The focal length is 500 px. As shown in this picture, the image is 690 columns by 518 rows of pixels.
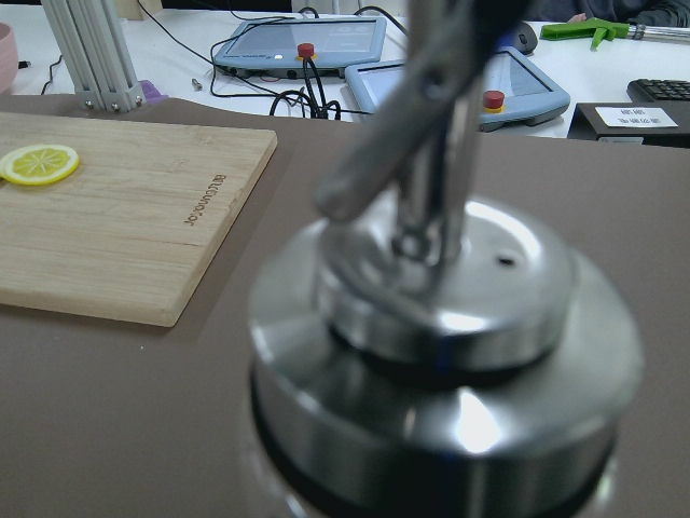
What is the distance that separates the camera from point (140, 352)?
0.31 meters

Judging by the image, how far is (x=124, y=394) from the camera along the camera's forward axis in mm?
292

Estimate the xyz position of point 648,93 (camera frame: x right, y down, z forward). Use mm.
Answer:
(443, -240, 728)

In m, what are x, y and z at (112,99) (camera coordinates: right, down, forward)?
(-0.255, -0.172, 0.545)

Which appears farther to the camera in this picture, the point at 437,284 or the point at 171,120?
the point at 171,120

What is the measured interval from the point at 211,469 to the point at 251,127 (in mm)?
361

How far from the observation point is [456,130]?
120mm

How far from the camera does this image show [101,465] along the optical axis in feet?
0.85

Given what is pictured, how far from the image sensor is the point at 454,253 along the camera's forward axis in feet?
0.49

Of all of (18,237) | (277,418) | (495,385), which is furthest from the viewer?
(18,237)

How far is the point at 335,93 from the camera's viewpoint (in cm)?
81.1

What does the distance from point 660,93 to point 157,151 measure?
0.69 m

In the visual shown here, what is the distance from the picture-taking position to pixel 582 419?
0.16 meters

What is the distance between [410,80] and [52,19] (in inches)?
21.05

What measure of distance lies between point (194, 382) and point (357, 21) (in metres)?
0.89

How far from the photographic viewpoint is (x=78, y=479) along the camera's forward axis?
0.837 feet

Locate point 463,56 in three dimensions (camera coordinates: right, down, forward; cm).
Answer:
(2.5, -4.2, 10.5)

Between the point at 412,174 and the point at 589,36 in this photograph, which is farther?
the point at 589,36

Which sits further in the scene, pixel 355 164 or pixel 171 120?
pixel 171 120

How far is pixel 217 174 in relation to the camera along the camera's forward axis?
1.418 feet

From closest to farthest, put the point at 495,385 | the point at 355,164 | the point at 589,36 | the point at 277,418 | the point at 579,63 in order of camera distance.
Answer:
the point at 355,164 < the point at 495,385 < the point at 277,418 < the point at 579,63 < the point at 589,36

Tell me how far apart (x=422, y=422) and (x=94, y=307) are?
0.27m

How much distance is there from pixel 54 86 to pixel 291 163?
679 millimetres
